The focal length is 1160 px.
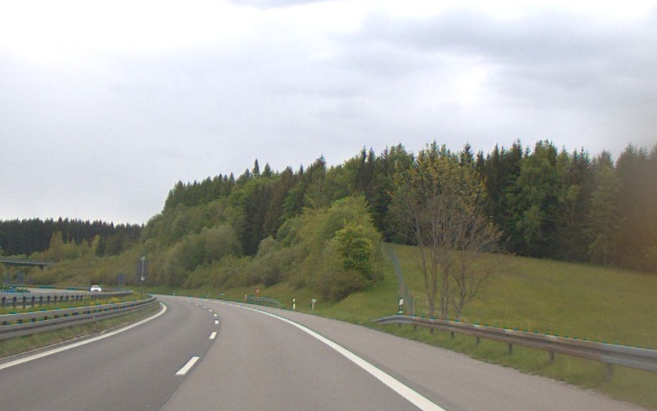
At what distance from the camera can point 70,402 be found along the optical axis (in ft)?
53.2

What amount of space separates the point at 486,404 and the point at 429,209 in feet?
145

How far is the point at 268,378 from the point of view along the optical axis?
2089cm

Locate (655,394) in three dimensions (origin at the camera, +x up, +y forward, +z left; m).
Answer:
(-2.60, 16.59, -4.71)

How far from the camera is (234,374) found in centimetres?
2190

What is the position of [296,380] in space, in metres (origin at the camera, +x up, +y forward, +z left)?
(-3.00, 20.58, 0.57)

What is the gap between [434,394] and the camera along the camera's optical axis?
17.6 metres

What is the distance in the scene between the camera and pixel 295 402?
16499 mm

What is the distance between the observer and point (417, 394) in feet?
58.1

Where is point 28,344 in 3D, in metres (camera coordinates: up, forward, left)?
(-3.39, 29.33, 7.69)

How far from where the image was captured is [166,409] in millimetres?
15128

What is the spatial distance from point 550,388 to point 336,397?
416cm

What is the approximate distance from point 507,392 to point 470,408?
3.13 metres

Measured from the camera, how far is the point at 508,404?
16.2 metres

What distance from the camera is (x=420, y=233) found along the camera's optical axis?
208 ft

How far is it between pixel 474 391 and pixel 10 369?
405 inches
